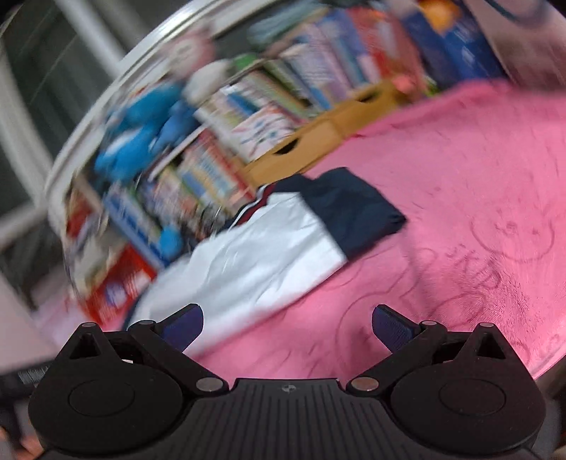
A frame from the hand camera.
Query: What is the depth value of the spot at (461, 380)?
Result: about 2.0 in
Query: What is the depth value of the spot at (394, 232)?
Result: about 8.9 in
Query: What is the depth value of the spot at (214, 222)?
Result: about 26.3 in
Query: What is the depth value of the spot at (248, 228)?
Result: about 13.8 in
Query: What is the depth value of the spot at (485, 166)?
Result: about 7.9 in
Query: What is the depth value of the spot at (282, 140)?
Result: about 23.1 in
